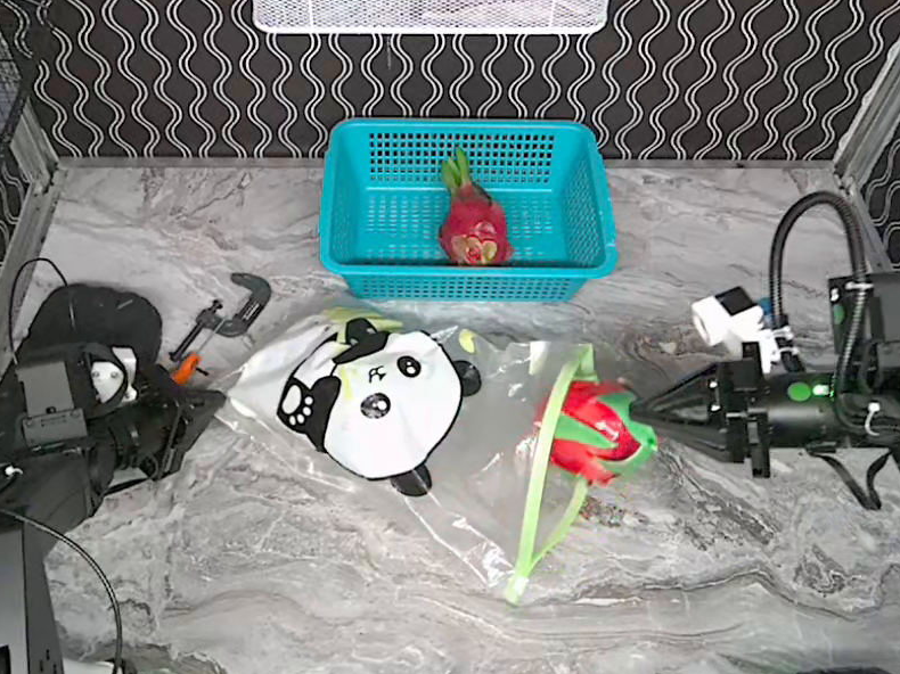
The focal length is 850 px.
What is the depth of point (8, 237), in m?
1.202
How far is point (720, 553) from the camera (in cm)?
88.5
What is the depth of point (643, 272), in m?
1.122
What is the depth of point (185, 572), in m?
0.872
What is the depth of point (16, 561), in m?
0.462
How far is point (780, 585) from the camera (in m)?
0.864
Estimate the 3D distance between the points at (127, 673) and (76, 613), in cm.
19.3
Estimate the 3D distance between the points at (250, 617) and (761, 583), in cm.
51.9
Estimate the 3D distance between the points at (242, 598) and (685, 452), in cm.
50.4
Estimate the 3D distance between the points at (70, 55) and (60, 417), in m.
0.591
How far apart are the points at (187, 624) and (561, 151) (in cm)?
72.4
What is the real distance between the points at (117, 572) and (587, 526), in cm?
49.1
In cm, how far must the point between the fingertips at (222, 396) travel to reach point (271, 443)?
7.3
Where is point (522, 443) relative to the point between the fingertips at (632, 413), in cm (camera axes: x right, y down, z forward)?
-8.2, 3.7, 5.7
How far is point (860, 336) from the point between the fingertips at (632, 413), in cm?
17.7
